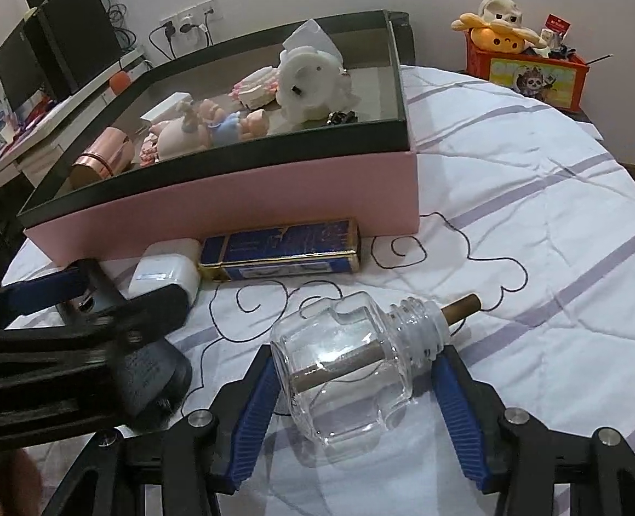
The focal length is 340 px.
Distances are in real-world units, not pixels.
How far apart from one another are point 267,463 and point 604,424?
0.13 metres

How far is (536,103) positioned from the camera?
0.663ft

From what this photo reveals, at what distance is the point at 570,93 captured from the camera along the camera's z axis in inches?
25.52

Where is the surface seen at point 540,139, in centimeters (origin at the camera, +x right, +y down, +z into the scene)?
(14.1, -7.9, 17.4)

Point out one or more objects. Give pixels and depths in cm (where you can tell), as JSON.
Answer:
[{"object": "red toy bin", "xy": [526, 69], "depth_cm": 64.6}, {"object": "clear glass bottle", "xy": [348, 367]}]

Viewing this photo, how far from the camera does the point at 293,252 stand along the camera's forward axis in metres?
0.15

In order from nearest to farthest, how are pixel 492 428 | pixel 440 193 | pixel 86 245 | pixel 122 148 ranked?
pixel 492 428 → pixel 440 193 → pixel 86 245 → pixel 122 148

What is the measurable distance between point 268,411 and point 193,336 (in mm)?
68

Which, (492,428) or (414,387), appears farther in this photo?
(414,387)

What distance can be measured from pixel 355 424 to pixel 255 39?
344 mm

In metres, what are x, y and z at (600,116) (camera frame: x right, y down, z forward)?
(1.025, -0.549, 0.842)

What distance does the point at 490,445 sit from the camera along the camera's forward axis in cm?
6.3

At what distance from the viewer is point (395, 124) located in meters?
0.12

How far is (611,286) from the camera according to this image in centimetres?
10.8

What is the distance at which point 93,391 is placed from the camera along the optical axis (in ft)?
0.27

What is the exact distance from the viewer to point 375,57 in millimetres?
284

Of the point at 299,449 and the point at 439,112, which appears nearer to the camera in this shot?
the point at 299,449

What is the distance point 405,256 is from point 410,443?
0.08 m
